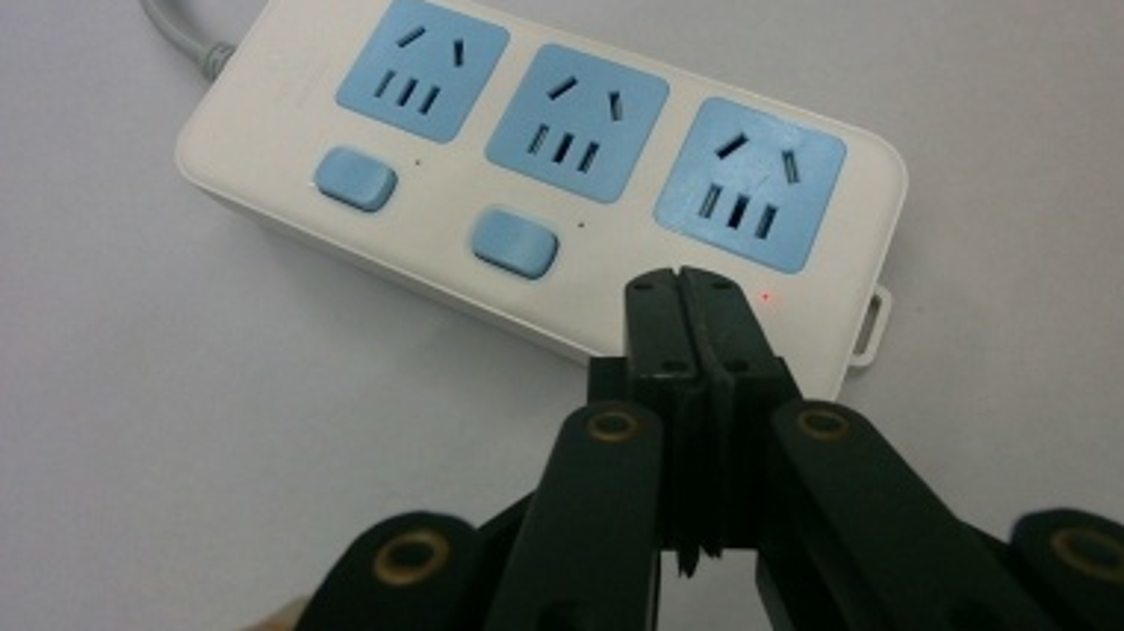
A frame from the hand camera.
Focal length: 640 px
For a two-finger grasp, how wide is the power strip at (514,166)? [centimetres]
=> 7.2 cm wide.
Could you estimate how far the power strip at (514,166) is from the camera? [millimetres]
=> Roughly 146 mm from the viewpoint.
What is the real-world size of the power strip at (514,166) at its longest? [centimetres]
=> I'd say 16.5 cm.
